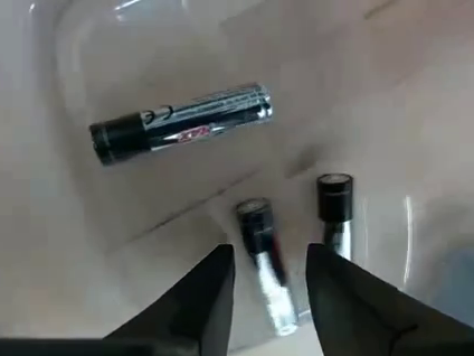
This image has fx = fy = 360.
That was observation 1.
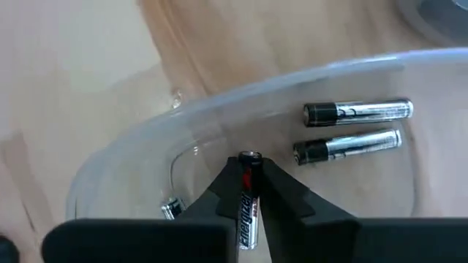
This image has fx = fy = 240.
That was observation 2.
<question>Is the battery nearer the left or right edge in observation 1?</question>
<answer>Left</answer>
